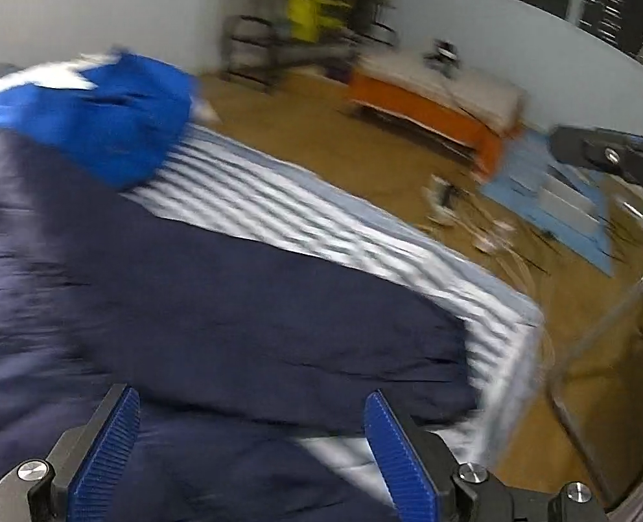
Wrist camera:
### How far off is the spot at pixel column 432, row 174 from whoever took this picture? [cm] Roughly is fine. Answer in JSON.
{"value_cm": 153}

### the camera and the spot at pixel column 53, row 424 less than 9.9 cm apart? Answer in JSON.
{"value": false}

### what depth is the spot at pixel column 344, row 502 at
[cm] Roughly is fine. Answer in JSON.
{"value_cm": 22}

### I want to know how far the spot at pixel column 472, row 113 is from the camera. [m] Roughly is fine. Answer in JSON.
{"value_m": 1.55}

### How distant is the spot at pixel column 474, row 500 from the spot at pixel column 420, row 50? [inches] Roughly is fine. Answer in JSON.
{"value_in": 135}

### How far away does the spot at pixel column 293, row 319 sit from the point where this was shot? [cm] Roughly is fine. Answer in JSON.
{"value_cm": 34}

